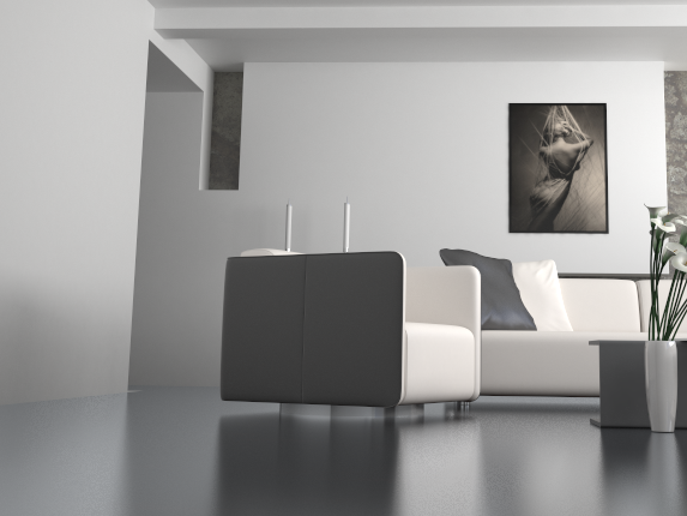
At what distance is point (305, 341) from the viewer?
441 cm

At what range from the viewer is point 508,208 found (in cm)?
791

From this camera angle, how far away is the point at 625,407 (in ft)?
12.6

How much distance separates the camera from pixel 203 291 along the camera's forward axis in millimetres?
8155

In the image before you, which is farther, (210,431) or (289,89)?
(289,89)

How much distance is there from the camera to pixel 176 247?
8.21 metres

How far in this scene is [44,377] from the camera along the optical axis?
17.9ft

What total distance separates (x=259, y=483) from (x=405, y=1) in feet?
16.6

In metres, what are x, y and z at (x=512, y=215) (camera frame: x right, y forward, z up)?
(1.28, 7.90, 0.32)

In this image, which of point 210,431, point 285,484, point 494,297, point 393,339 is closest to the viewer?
point 285,484

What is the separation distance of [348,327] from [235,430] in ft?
2.92

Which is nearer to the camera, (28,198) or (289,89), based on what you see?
(28,198)

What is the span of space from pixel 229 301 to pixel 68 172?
5.10 ft

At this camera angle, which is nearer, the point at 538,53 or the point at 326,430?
the point at 326,430

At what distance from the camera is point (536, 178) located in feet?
25.9

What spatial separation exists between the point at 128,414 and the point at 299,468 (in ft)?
6.96

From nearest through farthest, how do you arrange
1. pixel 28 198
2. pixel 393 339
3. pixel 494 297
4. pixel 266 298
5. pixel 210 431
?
1. pixel 210 431
2. pixel 393 339
3. pixel 266 298
4. pixel 28 198
5. pixel 494 297

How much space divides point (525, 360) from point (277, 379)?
1508 millimetres

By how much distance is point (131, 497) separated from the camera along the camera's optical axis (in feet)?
6.21

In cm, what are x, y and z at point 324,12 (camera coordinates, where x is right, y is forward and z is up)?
(-13, 686, 161)

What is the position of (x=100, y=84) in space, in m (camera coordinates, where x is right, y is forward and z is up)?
(-1.39, 6.08, 0.99)

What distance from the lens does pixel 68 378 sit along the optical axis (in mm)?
5773

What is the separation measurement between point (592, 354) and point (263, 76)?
3.96m
